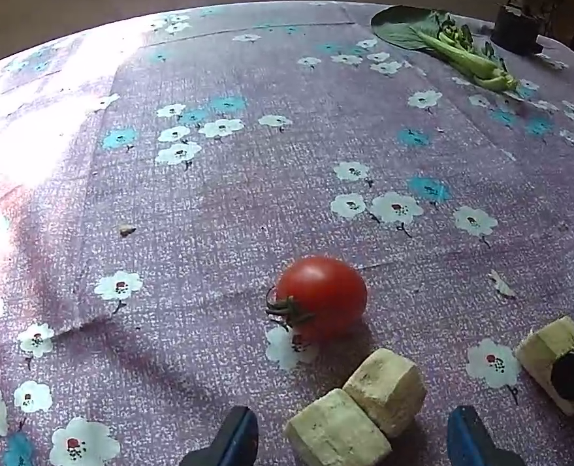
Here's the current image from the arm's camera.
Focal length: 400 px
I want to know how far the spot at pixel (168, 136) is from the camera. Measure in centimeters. 25.0 centimeters
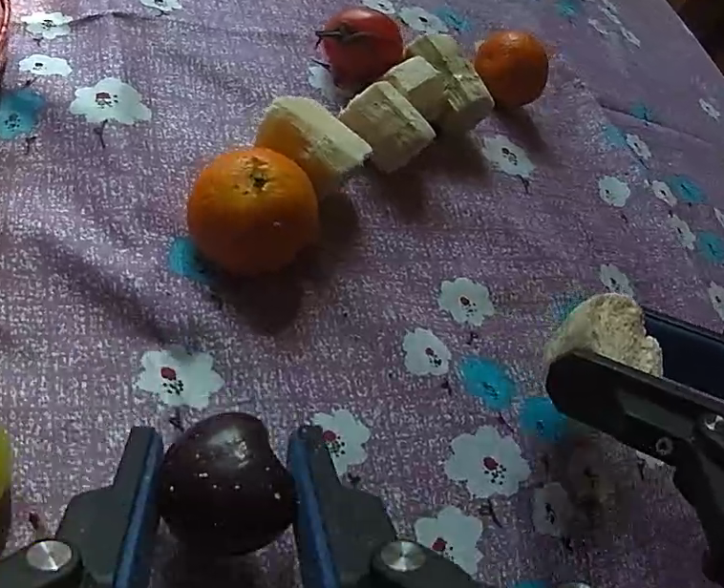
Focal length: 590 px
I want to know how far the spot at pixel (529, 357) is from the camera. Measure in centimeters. 19.6 centimeters
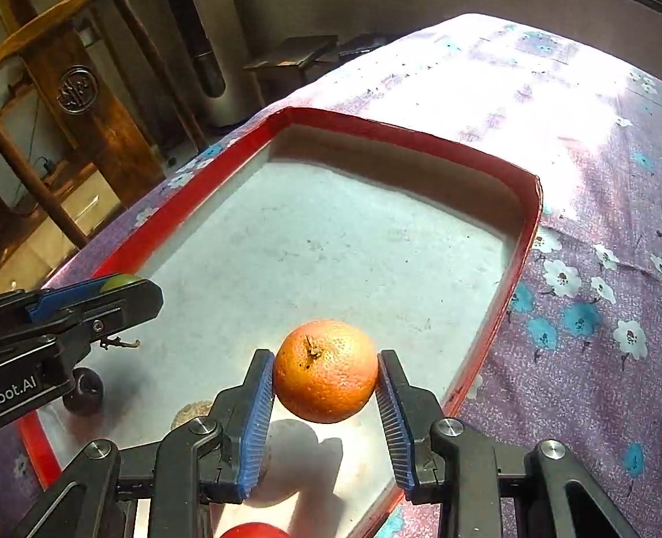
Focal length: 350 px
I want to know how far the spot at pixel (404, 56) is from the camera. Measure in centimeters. 35.8 centimeters
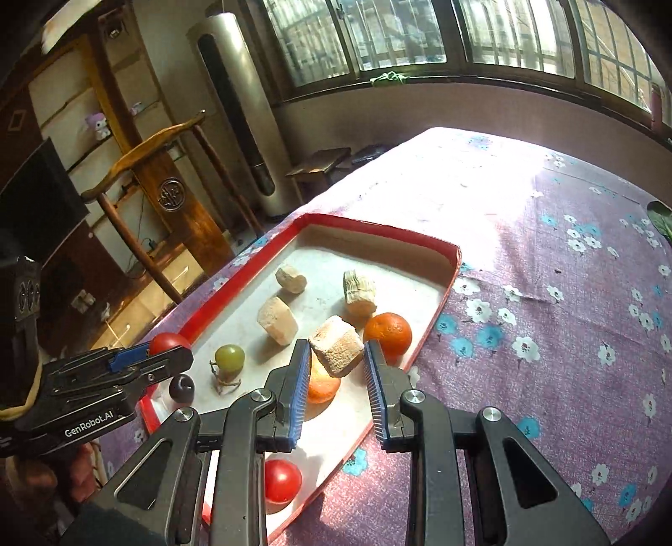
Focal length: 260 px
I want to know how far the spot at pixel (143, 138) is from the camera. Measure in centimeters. 120.1 centimeters
